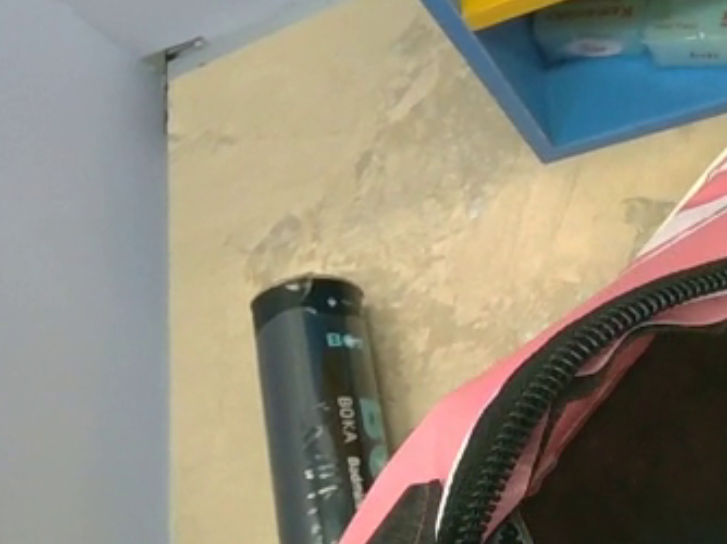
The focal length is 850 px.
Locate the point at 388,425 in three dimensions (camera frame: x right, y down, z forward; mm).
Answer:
(16, 94, 521)

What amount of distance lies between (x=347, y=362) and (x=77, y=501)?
207mm

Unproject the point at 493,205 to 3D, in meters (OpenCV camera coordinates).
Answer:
(0.082, -0.041, 0.535)

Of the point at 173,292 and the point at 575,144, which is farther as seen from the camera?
the point at 173,292

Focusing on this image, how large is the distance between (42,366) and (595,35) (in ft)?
1.324

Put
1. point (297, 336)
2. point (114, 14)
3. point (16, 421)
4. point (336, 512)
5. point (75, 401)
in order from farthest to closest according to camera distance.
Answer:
point (114, 14) → point (75, 401) → point (16, 421) → point (297, 336) → point (336, 512)

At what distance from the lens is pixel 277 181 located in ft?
2.102

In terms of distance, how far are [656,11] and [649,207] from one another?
10.9cm

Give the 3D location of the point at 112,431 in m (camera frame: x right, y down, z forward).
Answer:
(-0.167, 0.109, 0.598)

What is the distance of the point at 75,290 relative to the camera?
62.5 cm

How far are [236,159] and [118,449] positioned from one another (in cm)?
22.8

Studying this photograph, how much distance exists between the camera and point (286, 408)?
1.600 feet

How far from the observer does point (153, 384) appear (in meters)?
0.630

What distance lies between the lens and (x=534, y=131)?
0.496 meters

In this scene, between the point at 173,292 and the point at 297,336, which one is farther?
the point at 173,292

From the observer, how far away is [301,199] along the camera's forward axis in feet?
2.043

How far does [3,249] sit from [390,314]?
9.89 inches

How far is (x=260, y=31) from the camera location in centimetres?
70.9

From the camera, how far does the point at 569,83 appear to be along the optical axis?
522mm

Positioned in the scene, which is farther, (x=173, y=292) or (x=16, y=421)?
(x=173, y=292)

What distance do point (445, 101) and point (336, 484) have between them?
271 mm

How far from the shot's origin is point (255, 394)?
584mm

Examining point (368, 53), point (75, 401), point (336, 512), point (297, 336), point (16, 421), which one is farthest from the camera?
point (368, 53)
